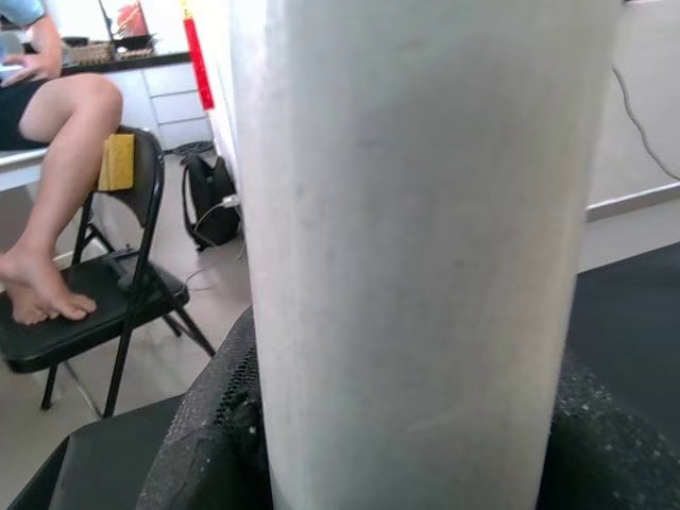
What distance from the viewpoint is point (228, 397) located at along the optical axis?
6.4cm

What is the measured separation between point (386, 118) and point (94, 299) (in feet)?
3.773

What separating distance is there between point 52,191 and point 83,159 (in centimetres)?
10.0

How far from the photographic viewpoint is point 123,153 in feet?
3.229

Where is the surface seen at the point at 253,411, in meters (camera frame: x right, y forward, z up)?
(-0.012, 0.062, -0.024)

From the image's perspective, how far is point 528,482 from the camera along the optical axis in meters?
0.058

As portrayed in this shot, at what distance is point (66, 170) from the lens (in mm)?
973

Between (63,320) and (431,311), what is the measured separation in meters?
1.130

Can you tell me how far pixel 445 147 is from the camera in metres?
0.046

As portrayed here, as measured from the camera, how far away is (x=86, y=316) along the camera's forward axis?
3.192 feet

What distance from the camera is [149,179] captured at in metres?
0.934

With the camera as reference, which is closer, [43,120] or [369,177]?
[369,177]

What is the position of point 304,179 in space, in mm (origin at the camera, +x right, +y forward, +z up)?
(-4, 51, 8)

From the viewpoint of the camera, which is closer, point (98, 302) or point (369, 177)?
point (369, 177)

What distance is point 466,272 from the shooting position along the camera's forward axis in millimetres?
51

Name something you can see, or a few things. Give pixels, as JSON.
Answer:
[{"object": "black folding chair", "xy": [101, 288]}]

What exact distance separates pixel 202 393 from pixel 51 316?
112.9cm
